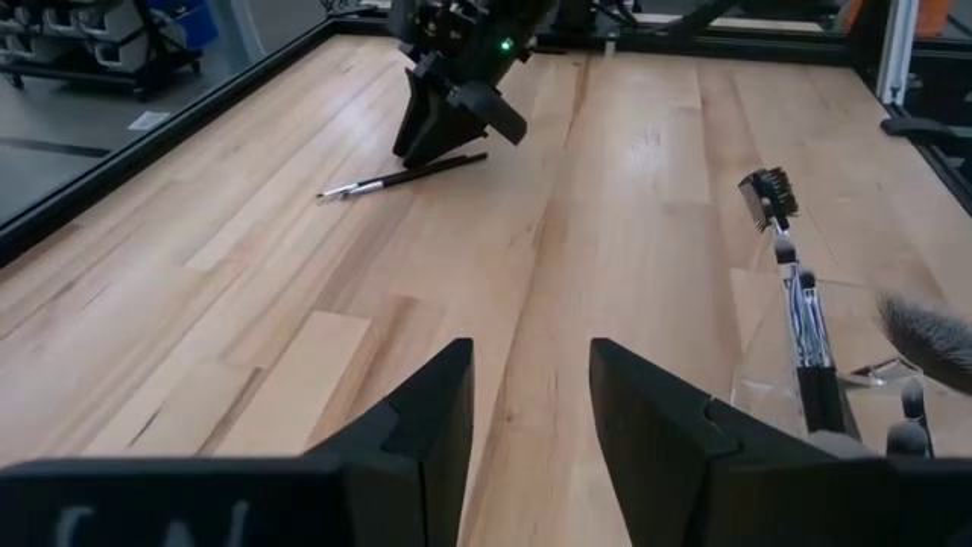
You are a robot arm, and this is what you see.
In which direction and by how much should the end effector translate sideways to align with the brush @ (930,335)?
Lining my fingers up with the brush @ (930,335) takes a sideways move of 0.115 m to the right.

Along the approach axis only, how far from the fingertips to the brush @ (930,335)?
Ignoring sideways offset, the brush @ (930,335) is ahead of the fingertips along the approach axis by 0.028 m.

